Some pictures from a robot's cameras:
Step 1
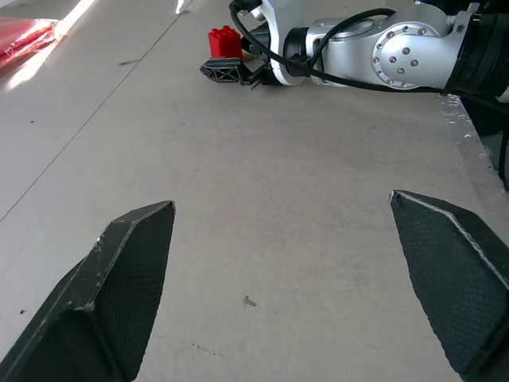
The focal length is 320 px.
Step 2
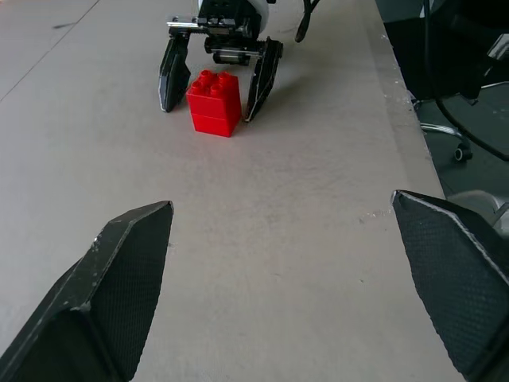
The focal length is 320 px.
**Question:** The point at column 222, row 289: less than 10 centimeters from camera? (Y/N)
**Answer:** N.

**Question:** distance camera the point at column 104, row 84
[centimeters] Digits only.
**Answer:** 32.1

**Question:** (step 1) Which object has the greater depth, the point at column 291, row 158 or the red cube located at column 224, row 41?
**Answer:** red cube located at column 224, row 41

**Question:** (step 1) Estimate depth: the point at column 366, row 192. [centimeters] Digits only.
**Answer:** 24.6

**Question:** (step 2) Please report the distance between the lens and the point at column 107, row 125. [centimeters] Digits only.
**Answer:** 27.8

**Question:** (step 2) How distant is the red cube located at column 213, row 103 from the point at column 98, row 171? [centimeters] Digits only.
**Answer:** 10.5

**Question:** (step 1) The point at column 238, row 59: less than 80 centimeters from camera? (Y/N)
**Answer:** Y.

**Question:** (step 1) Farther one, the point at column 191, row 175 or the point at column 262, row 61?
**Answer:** point at column 262, row 61

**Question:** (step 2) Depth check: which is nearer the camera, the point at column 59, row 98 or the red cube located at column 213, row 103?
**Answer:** red cube located at column 213, row 103

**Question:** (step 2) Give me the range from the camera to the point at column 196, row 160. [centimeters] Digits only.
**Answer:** 24.4

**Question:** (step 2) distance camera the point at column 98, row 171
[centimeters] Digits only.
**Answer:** 24.3

